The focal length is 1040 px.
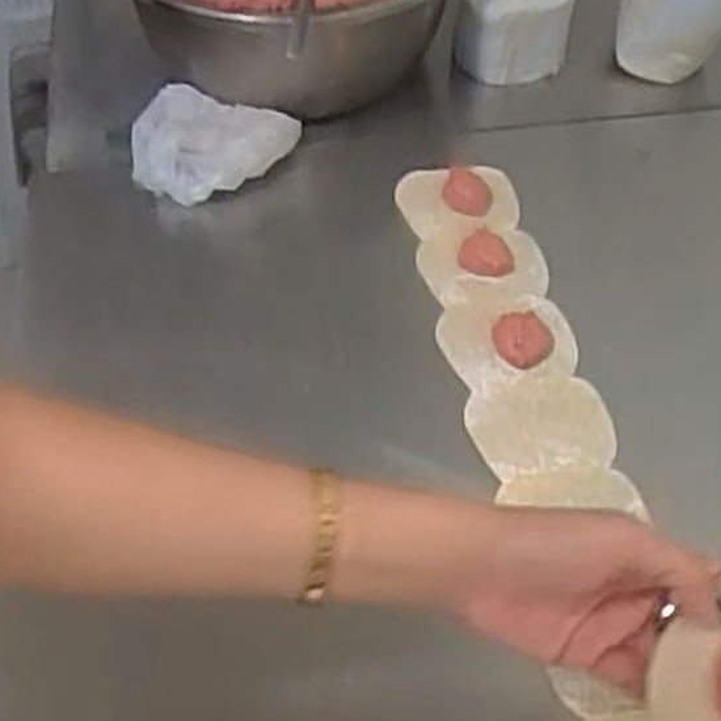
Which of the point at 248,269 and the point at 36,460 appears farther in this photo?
the point at 248,269

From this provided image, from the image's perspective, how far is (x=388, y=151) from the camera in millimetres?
831

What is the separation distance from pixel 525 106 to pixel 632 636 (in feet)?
1.787

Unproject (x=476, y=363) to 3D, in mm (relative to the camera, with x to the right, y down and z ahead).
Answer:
(73, 2, 666)

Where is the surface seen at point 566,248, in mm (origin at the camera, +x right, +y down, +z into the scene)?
(156, -85, 794)

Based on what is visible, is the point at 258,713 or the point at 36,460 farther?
the point at 258,713

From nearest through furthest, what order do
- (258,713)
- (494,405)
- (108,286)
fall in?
(258,713)
(494,405)
(108,286)

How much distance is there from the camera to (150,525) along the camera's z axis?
394mm

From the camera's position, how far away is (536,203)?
0.802 meters

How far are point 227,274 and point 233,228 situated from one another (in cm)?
3.6

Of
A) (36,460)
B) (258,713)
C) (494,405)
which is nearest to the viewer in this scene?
(36,460)

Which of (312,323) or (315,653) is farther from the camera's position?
(312,323)

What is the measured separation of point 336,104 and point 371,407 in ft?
1.031

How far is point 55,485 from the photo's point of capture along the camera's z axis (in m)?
0.377

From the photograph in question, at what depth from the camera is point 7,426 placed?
1.228 ft

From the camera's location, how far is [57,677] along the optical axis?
0.500 m

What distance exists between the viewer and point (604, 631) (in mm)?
451

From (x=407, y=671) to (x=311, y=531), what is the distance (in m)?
0.164

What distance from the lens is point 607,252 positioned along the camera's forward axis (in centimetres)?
78.6

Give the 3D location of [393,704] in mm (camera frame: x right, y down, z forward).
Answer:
(17, 175, 539)

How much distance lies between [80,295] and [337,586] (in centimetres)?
39.7

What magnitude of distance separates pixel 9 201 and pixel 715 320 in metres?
1.357

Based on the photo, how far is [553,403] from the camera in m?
0.649
